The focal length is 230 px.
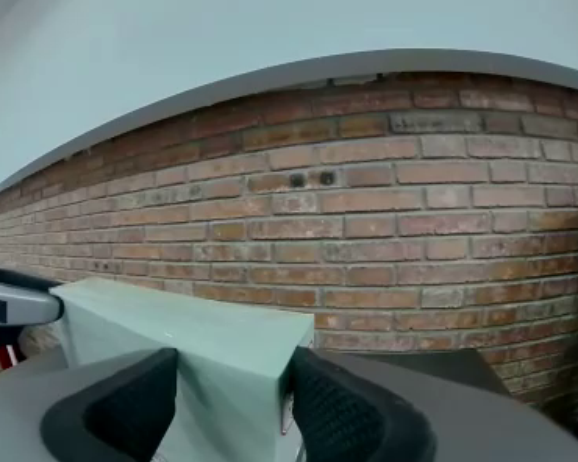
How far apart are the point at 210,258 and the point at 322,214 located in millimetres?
330

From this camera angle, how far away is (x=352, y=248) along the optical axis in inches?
22.64

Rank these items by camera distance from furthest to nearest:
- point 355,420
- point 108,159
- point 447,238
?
point 108,159
point 447,238
point 355,420

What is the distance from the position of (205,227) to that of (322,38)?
53.9 centimetres

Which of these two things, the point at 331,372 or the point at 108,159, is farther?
the point at 108,159

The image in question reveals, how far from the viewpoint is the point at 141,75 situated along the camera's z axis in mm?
474

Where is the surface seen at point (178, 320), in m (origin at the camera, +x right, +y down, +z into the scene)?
(-0.054, 0.046, 0.105)

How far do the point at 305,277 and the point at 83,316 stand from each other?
521 millimetres

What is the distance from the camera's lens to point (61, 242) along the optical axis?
764 millimetres

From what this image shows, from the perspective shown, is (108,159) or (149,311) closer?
(149,311)

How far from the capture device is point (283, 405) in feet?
0.29

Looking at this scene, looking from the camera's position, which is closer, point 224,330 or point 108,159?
point 224,330

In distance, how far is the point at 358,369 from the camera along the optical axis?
7.4cm

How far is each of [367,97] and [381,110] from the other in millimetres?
45

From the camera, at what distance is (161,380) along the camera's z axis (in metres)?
0.07

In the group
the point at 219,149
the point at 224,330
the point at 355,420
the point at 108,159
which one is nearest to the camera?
the point at 355,420

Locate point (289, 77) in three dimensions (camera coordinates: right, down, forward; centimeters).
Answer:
(1.4, -34.3, 48.0)

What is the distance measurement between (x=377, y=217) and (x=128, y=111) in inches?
27.06

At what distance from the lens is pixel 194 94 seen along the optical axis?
0.49 m

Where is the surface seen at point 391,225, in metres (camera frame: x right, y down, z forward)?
(0.241, -0.013, 0.555)

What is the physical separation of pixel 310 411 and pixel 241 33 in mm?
622

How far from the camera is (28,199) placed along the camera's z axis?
0.80m

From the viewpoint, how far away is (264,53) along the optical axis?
0.42 m
